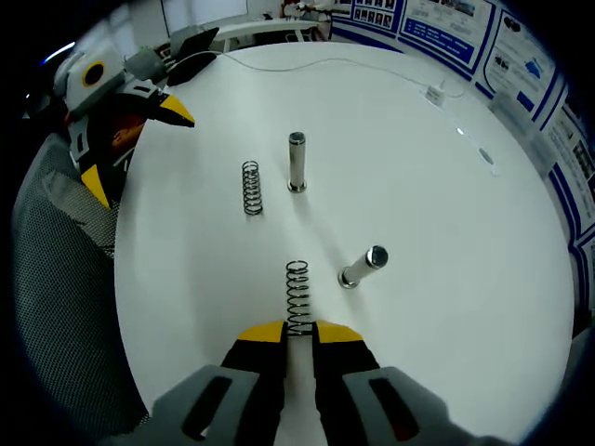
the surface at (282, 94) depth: 25.5 centimetres
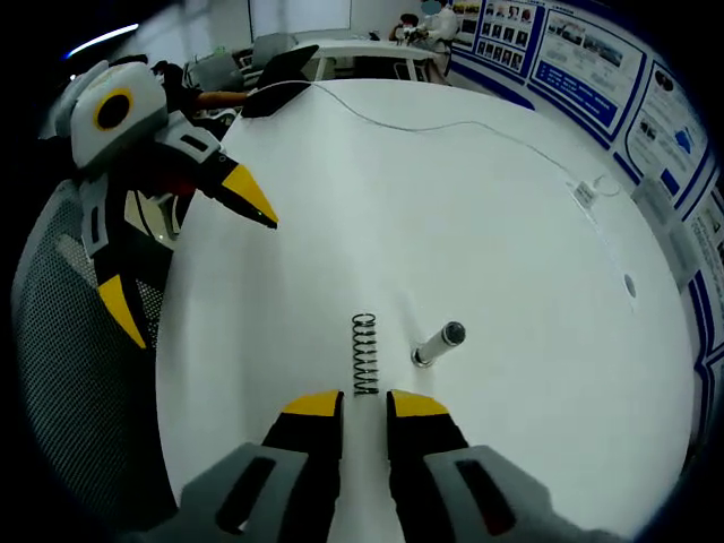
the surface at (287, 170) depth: 24.3 centimetres
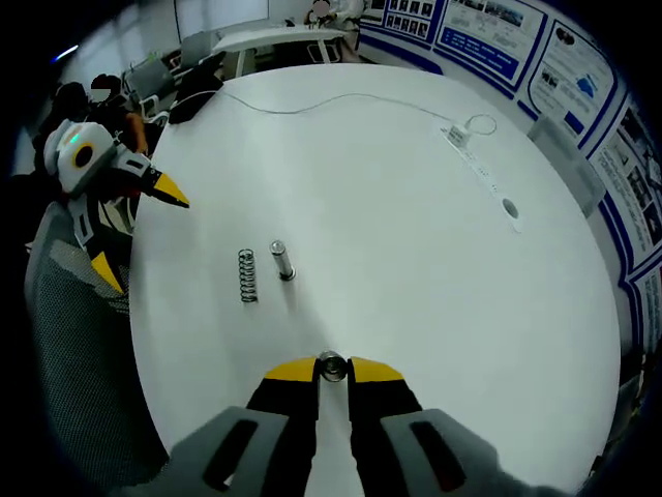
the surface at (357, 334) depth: 19.4 centimetres
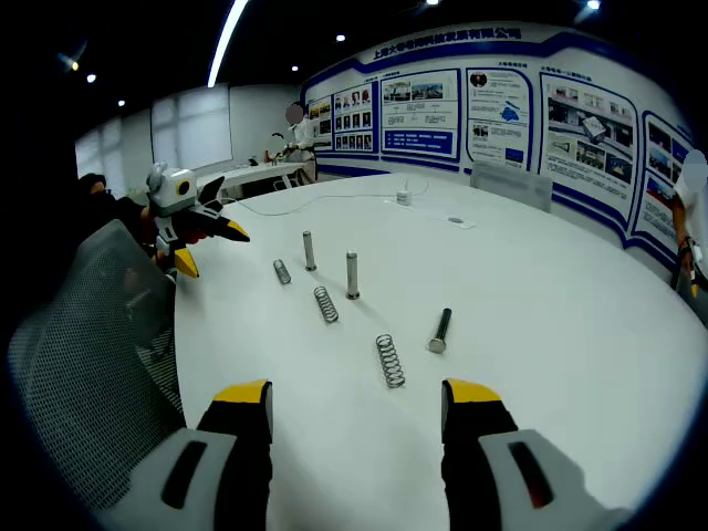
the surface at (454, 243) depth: 41.7 centimetres
